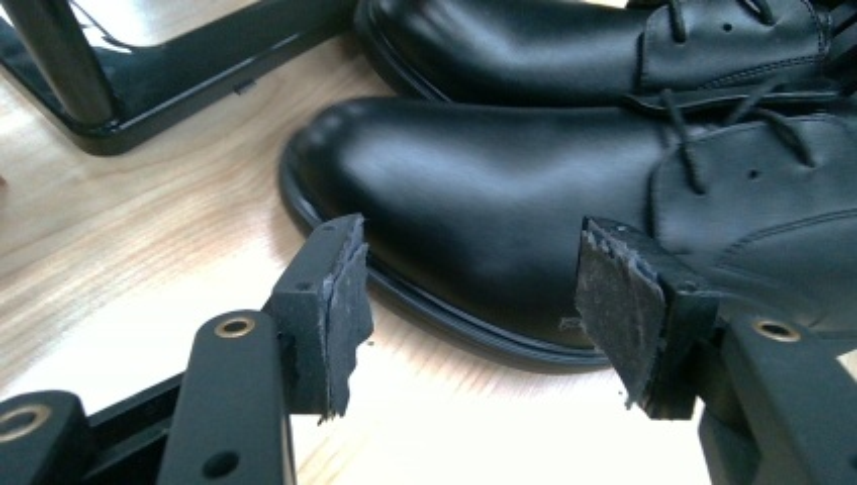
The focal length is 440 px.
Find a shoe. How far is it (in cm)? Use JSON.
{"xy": [473, 182], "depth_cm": 16.0}
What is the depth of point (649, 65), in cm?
20.0
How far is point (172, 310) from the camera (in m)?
0.159
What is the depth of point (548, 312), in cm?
16.3
